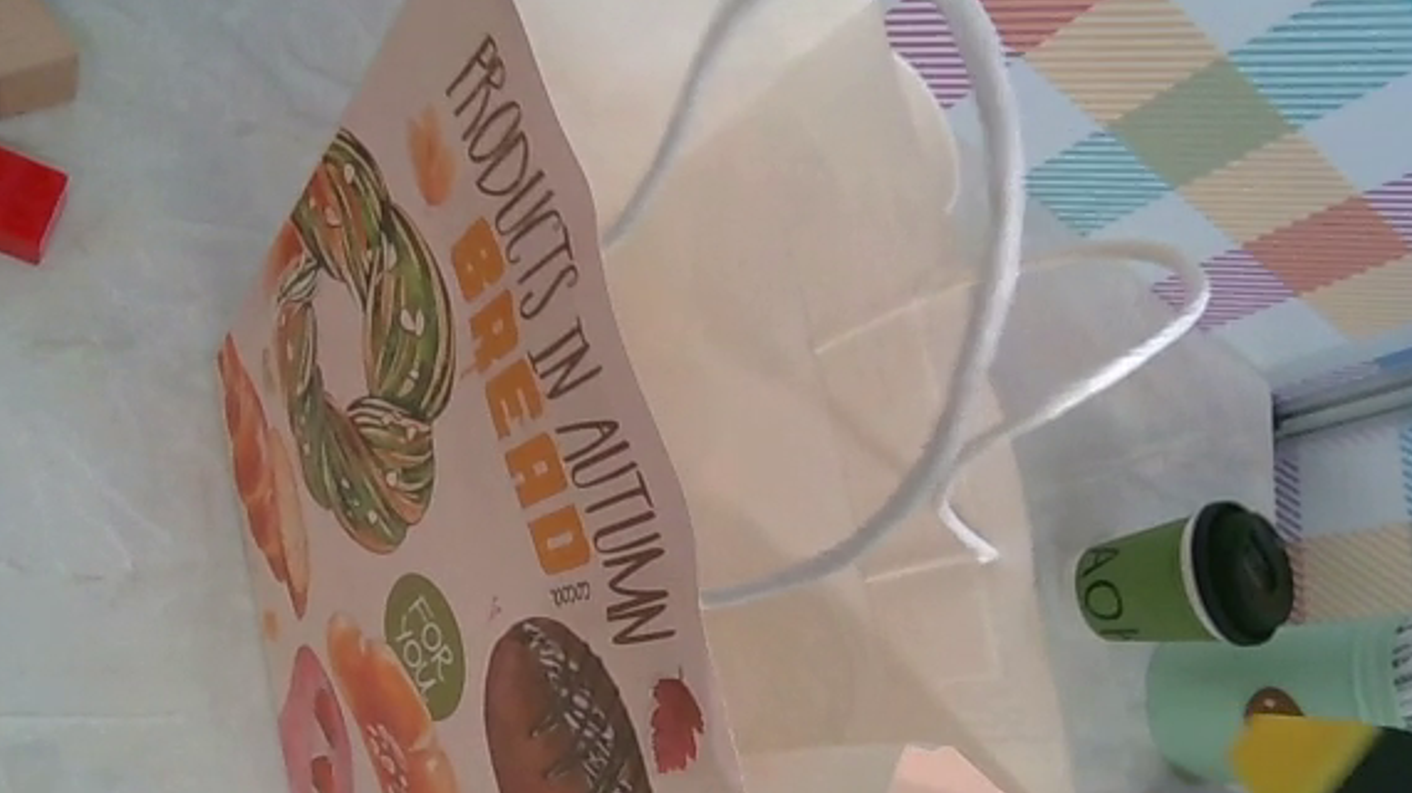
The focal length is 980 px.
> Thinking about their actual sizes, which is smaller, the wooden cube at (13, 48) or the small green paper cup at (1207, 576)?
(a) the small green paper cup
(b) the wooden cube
b
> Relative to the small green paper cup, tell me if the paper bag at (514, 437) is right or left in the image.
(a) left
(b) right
a
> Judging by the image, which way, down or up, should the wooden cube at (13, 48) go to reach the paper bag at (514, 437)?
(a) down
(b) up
a
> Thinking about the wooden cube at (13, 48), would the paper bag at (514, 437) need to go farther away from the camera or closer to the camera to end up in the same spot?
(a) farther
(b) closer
a
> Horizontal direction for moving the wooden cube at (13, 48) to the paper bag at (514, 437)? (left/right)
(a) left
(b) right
b
